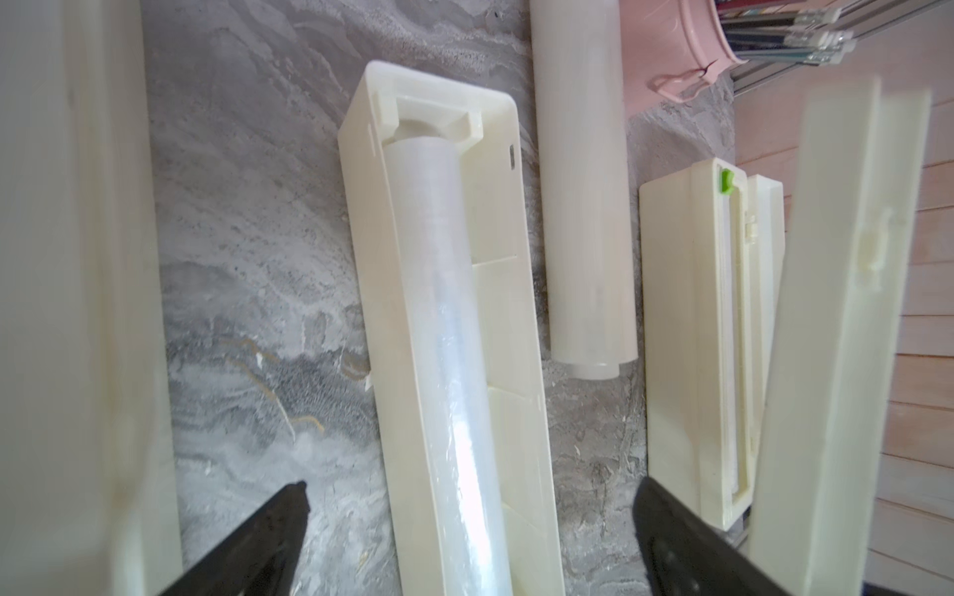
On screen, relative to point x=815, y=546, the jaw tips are higher.
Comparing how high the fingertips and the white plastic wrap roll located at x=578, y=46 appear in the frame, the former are lower.
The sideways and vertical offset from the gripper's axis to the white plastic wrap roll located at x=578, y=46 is 3.2 inches right and 5.4 inches up.
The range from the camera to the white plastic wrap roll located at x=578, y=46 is 9.6 inches.
